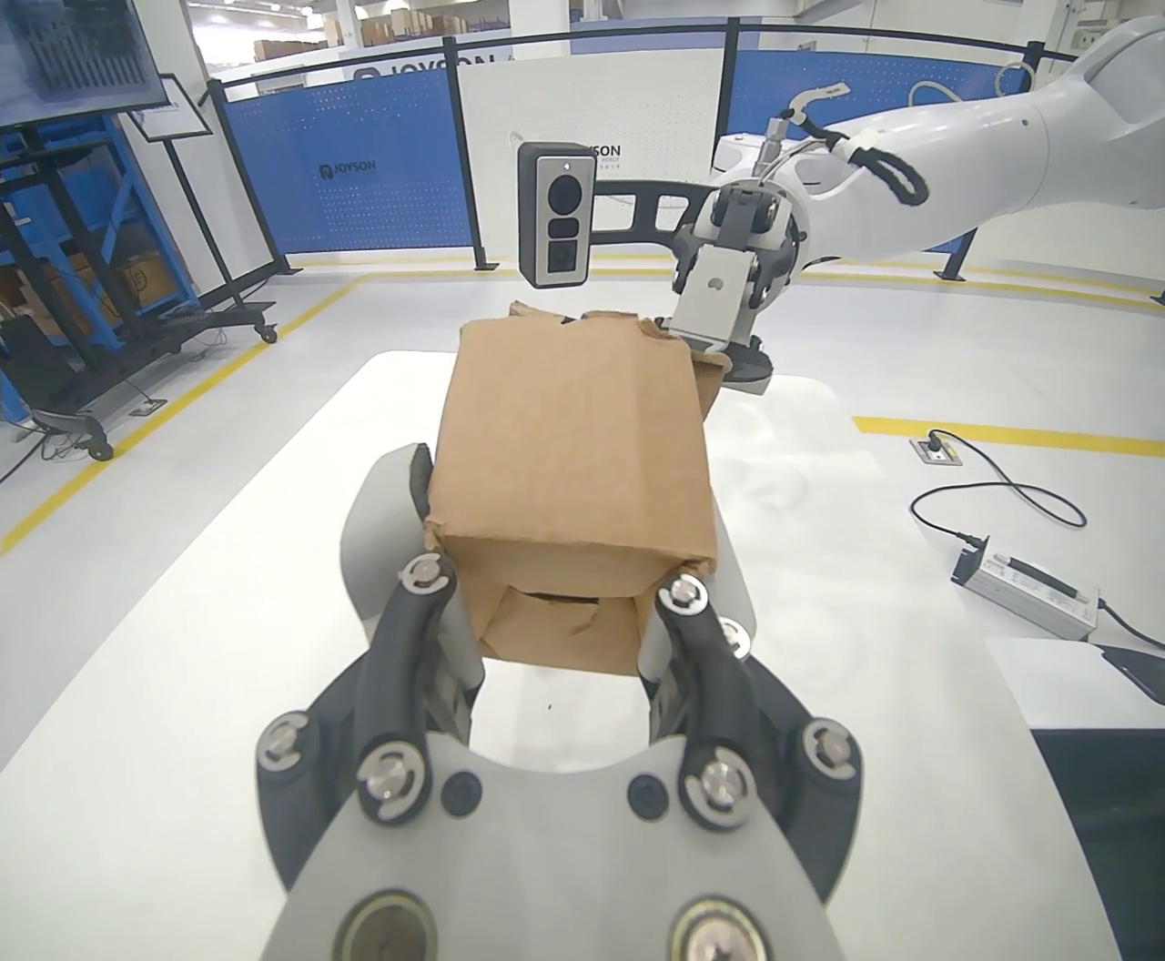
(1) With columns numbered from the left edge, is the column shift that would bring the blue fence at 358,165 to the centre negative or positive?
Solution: Positive.
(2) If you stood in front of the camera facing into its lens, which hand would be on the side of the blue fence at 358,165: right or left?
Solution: Right.
